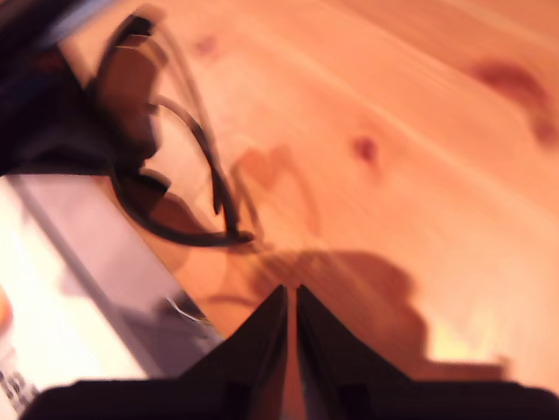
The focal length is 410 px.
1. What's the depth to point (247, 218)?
27.9 centimetres
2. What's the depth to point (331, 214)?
26.4 centimetres
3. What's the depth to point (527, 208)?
23.5 centimetres
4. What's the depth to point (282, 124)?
29.3 centimetres
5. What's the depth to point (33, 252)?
31.0 centimetres
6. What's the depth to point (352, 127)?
27.8 centimetres
